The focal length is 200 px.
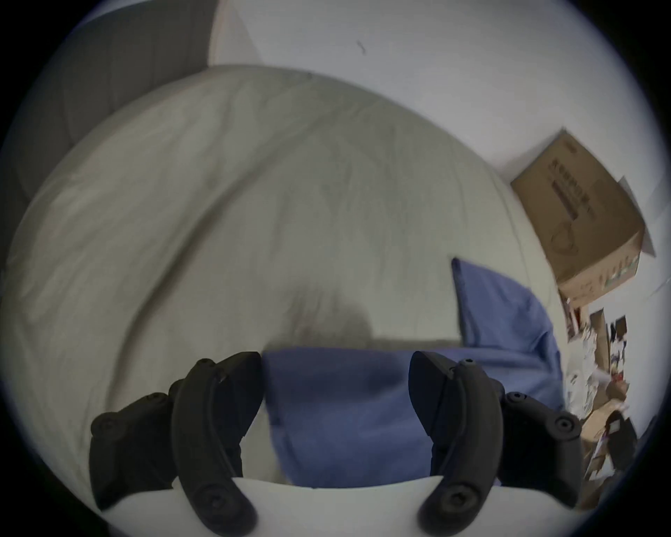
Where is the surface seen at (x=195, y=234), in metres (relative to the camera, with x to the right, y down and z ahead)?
(-0.104, -0.026, 0.121)

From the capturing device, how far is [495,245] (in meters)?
0.264

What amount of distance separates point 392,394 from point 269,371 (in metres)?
0.082

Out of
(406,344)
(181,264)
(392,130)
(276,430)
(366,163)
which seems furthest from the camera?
(392,130)

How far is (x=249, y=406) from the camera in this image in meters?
0.075

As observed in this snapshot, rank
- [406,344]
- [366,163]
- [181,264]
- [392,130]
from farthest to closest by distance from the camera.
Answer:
[392,130]
[366,163]
[406,344]
[181,264]

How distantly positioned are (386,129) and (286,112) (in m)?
0.200

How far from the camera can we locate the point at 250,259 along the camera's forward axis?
128 millimetres

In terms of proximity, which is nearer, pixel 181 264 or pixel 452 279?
pixel 181 264

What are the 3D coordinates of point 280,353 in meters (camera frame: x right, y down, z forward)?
(-0.033, 0.050, 0.107)

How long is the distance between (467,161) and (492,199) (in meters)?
0.168

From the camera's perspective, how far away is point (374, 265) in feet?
0.522

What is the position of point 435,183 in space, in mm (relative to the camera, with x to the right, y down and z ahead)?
(160, -137, 274)

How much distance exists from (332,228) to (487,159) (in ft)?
3.172

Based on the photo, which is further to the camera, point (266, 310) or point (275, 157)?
point (275, 157)

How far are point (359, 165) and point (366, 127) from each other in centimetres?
14.9

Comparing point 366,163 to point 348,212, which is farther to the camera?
point 366,163

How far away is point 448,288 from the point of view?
0.178 meters

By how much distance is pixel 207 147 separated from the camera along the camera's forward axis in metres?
0.164

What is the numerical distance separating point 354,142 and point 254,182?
17.0 cm

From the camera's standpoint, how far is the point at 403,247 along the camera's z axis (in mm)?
180

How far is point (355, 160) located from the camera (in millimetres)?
225

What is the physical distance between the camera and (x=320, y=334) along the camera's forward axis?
0.121m
